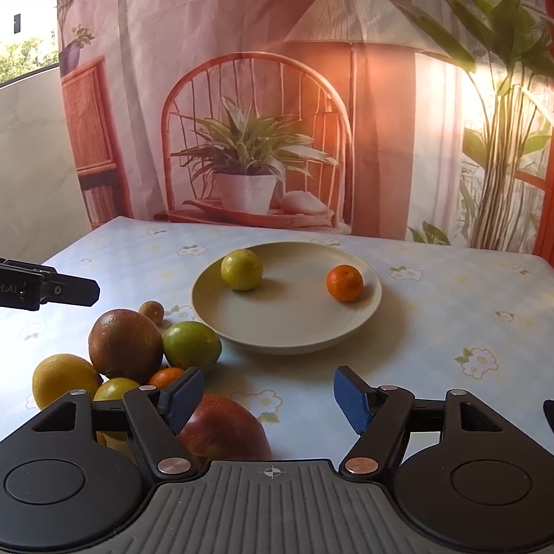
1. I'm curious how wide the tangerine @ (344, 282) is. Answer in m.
0.039m
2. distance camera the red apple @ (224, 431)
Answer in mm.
154mm
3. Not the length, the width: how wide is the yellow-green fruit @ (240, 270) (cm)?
4.7cm
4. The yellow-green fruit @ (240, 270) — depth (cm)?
34.1cm
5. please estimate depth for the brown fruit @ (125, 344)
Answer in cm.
22.4cm
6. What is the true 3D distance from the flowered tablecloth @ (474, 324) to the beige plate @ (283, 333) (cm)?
20.3cm
